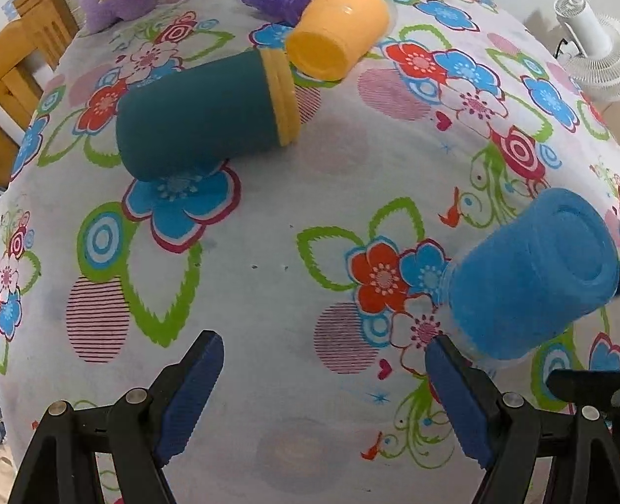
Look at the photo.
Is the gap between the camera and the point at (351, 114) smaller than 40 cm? Yes
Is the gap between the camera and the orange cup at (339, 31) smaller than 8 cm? No
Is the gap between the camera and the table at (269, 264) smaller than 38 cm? Yes
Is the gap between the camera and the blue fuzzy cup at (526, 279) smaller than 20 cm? Yes
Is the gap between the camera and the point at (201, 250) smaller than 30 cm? Yes
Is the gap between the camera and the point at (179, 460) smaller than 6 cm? No
